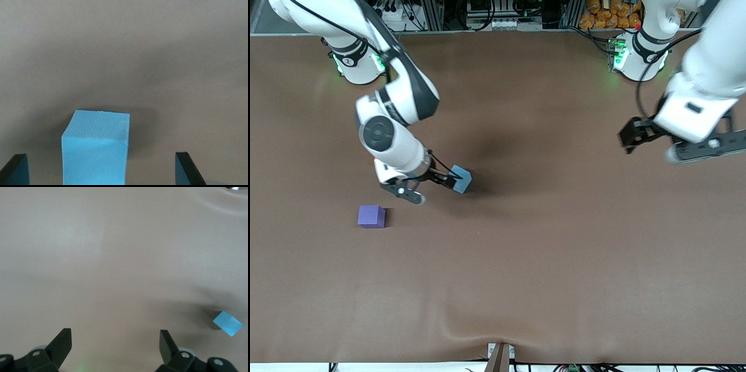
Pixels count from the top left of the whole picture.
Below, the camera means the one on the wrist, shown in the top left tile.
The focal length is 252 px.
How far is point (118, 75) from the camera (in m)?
0.256
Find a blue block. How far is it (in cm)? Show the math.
Location: (96, 154)
Edges: (62, 151), (127, 156)
Span in the image = sqrt((127 - 62)**2 + (156 - 151)**2) = 65 px
True span ~ 5.3 cm
Distance = focal length * true span / span in the image = 252 * 5.3 / 65 = 20.5 cm
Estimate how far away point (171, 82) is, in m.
0.254
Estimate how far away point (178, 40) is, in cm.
24.3
